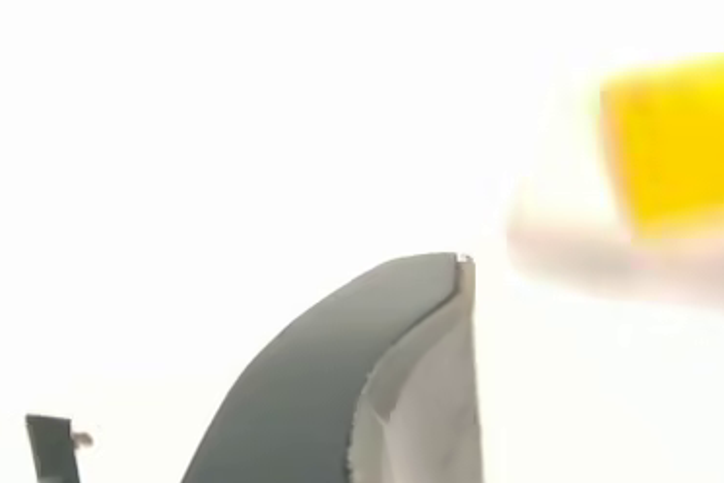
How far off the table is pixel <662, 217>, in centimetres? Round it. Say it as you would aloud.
Four centimetres
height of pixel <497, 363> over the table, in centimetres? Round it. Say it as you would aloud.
Zero centimetres
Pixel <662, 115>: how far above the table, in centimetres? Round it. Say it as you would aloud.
Four centimetres
